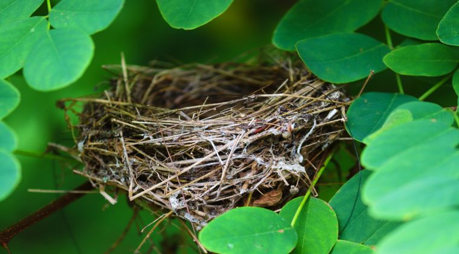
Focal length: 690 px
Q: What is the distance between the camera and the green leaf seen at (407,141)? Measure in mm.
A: 222
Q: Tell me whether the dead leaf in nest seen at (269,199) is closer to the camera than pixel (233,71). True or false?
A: True.
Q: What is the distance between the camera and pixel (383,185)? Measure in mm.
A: 204
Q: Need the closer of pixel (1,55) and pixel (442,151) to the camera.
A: pixel (442,151)
